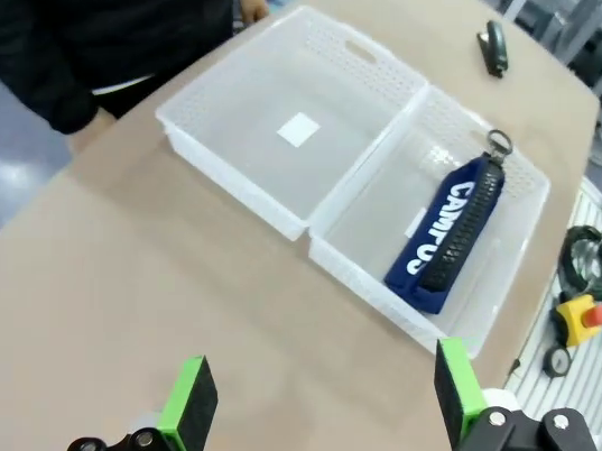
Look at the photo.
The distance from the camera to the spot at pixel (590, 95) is 729 millimetres.
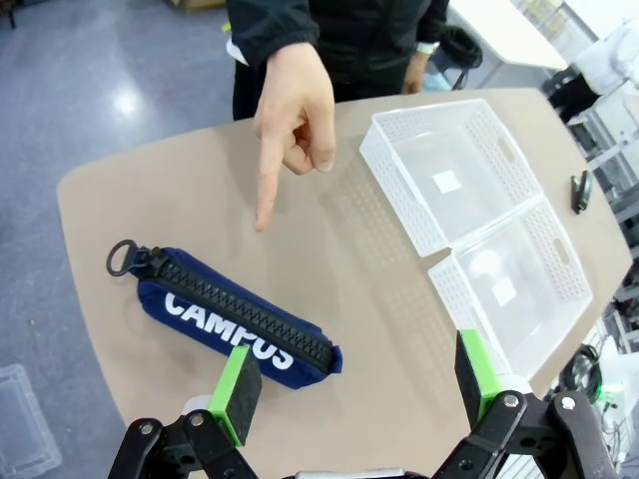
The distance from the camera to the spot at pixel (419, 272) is 502 millimetres.
